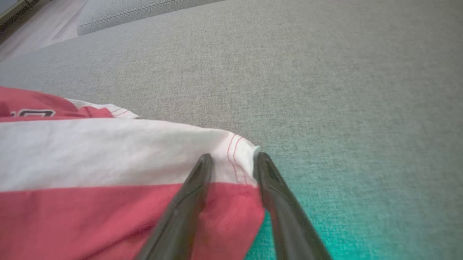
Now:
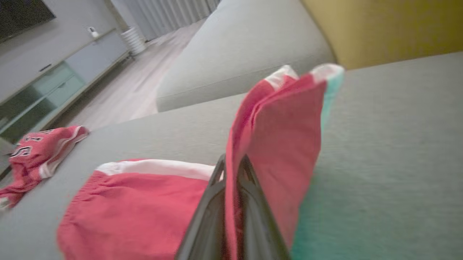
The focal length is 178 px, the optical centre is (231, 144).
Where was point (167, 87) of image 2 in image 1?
[91, 11]
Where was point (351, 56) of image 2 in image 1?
out of view
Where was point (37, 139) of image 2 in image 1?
out of view
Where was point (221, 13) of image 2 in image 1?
out of view
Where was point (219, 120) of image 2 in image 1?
[159, 27]
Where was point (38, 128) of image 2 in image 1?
out of view
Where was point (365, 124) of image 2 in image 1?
[330, 19]
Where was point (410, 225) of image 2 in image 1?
[382, 100]
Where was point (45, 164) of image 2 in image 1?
out of view
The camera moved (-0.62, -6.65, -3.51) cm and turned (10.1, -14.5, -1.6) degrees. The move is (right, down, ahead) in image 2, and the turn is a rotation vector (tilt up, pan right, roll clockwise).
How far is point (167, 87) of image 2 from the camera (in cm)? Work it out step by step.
Same point in image 1: (91, 11)
Lens distortion: too large to triangulate
Depth by eye ≈ 57.3 cm
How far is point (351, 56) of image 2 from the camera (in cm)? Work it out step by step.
Same point in image 1: out of view, so can't triangulate
Depth by eye ≈ 39.7 cm
